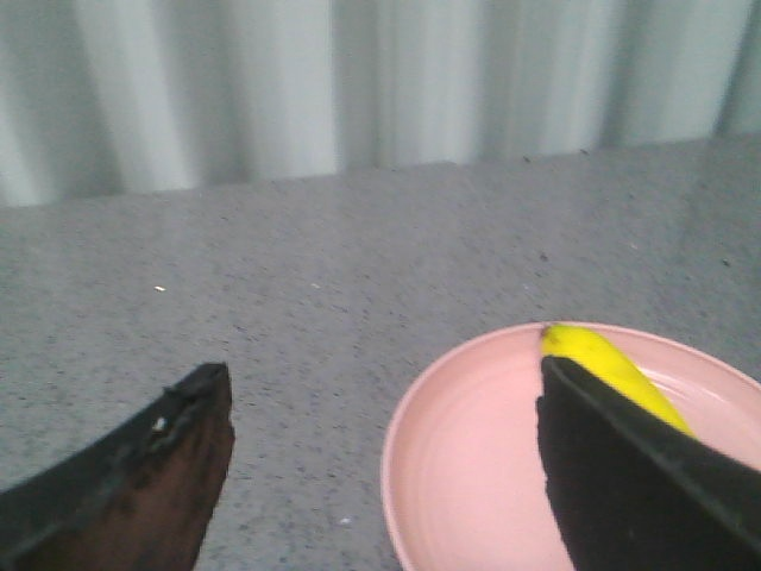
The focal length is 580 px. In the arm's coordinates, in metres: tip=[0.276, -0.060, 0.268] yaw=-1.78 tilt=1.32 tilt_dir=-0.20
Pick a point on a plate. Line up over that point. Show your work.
Plate: at (466, 506)
Going straight down, the gripper lands: below the image
Error right in the image: about 0.044 m
Error up in the image: about 0.085 m
Image right, in the arm's axes = (cos(yaw), sin(yaw)) = (cos(-1.78), sin(-1.78)) = (-0.208, -0.978)
Image up, in the arm's axes = (-sin(yaw), cos(yaw)) = (0.978, -0.208)
Move = error right * image right + error up * image up = 0.044 * (-0.208, -0.978) + 0.085 * (0.978, -0.208) = (0.074, -0.061) m
New position = tip + move = (0.276, -0.060) + (0.074, -0.061) = (0.350, -0.121) m
Distance to move = sqrt(0.074^2 + (-0.061)^2) = 0.096 m
Lined up to begin with (within 0.02 m)? 0.096 >= 0.02, so no
